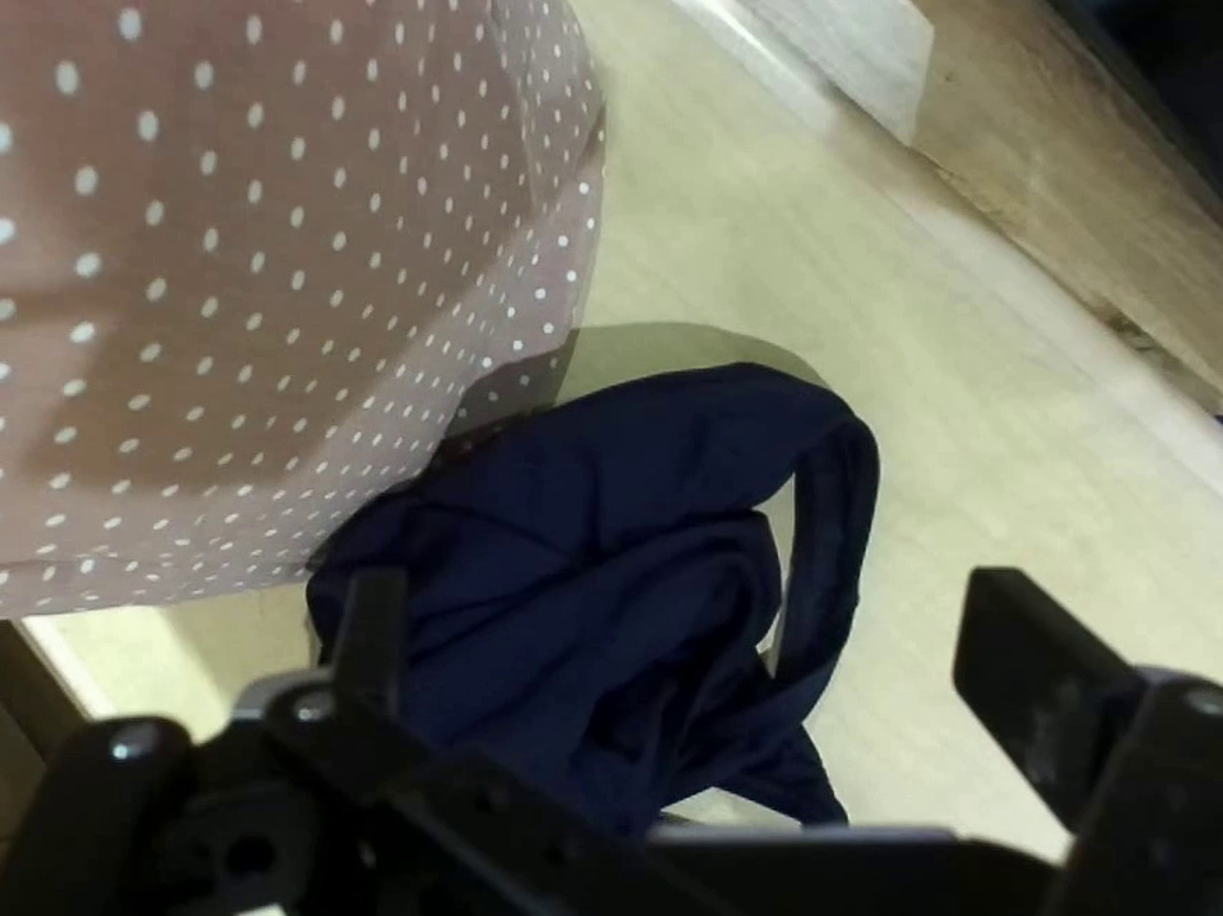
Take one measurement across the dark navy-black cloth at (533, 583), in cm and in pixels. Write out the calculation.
Physical size ~ 22.7 cm
Endpoints: (323, 563), (852, 615)
Size in pixels = sqrt((852 - 323)**2 + (615 - 563)**2) = 532 px
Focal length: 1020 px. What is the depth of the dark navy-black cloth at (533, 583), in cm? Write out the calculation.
Distance from the camera = focal length * physical size / size in pixels = 1020 * 22.7 / 532 = 43.5 cm
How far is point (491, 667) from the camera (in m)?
0.380
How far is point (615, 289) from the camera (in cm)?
48.8
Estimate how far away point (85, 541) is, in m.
0.263
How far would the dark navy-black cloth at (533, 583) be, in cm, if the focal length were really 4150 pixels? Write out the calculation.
Distance from the camera = focal length * physical size / size in pixels = 4150 * 22.7 / 532 = 177.1 cm
